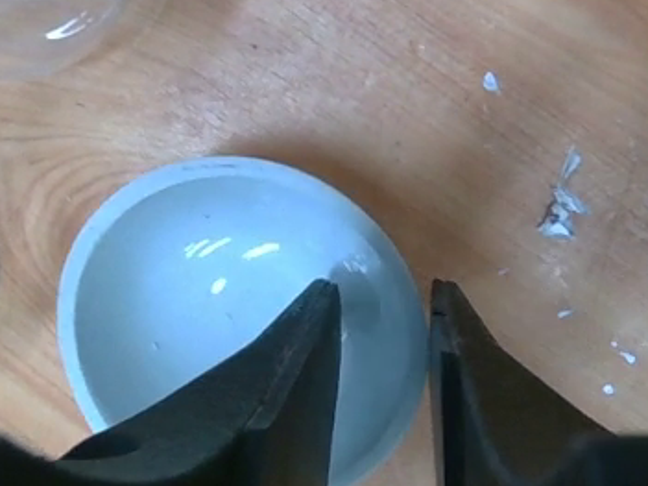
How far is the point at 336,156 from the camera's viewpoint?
15.3cm

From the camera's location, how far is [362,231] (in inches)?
5.59

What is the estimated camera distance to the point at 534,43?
14.1cm

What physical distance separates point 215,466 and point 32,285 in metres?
0.118

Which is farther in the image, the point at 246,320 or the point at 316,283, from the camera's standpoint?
the point at 246,320

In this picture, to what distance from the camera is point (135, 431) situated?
0.265 feet

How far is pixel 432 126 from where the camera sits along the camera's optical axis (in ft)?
0.487

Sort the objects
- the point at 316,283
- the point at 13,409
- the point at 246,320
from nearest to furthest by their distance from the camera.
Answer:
the point at 316,283, the point at 246,320, the point at 13,409

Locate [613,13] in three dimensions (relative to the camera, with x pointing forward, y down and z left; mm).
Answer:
(137, -42, -53)

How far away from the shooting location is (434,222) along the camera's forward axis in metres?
0.153

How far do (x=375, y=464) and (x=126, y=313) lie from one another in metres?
0.055

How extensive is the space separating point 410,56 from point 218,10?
1.47 inches

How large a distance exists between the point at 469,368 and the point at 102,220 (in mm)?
78

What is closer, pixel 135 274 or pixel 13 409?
pixel 135 274

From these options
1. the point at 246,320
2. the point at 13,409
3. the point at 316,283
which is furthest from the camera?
the point at 13,409

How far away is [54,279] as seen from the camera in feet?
0.558

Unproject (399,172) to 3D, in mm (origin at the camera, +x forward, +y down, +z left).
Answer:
(152, -14, -15)

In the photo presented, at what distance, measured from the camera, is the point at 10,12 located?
157 millimetres

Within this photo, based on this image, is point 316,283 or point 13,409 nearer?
point 316,283

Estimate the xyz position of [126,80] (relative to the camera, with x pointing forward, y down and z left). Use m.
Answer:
(0.157, -0.032, 0.038)

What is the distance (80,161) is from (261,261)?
4.2 centimetres

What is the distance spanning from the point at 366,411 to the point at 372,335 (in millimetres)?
14

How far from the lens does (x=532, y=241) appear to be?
0.150 m
